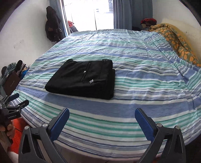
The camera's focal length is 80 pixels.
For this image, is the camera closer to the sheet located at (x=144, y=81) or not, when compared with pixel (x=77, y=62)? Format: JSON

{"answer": true}

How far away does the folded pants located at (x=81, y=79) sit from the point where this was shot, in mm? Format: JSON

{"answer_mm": 310}

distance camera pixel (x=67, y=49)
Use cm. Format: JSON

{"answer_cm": 68.9}

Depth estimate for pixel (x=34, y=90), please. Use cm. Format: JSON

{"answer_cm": 34.1}

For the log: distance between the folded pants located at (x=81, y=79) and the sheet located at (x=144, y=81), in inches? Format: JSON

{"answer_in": 11.0}

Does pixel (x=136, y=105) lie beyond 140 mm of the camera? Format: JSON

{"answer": true}

